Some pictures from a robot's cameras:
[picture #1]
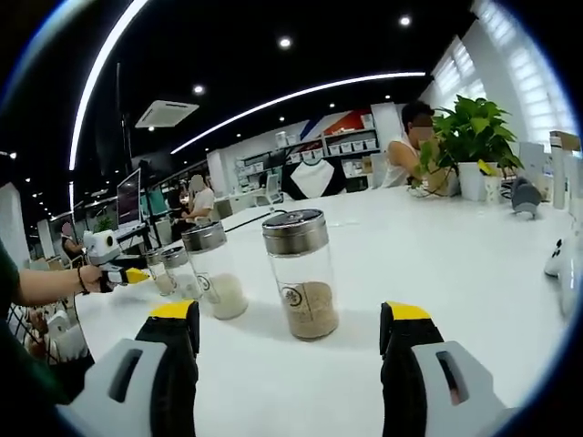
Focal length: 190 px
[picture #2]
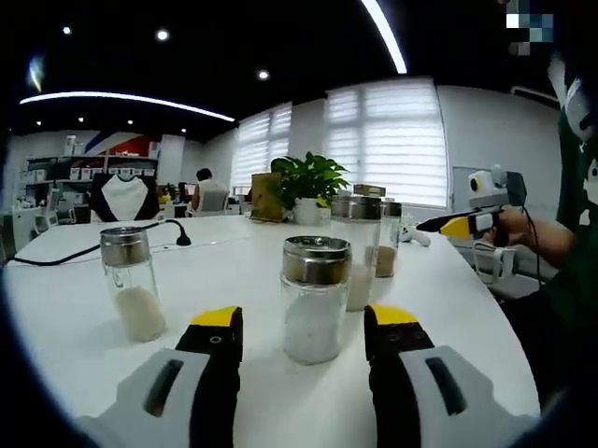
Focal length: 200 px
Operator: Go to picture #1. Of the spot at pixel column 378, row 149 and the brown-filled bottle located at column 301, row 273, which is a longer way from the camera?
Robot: The spot at pixel column 378, row 149.
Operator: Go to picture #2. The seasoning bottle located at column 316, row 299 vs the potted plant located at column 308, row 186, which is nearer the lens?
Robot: The seasoning bottle.
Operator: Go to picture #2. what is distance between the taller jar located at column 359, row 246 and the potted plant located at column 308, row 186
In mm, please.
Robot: 740 millimeters.
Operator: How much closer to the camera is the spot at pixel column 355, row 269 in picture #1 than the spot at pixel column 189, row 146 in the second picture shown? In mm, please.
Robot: 4106 millimeters.
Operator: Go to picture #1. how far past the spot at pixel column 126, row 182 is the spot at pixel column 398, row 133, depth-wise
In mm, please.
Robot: 3228 millimeters.
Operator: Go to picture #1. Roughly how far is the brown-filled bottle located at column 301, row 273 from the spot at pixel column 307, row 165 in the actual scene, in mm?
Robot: 1301 millimeters.
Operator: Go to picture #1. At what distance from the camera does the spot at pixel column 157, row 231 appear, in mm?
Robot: 1626 millimeters.
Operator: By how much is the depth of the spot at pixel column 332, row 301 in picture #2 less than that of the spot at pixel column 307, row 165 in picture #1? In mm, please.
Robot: 1260 millimeters.
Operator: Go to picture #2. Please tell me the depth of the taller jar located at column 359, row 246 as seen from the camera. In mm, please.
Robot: 182 millimeters.
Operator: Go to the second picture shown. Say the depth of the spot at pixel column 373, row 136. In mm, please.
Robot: 2292 millimeters.
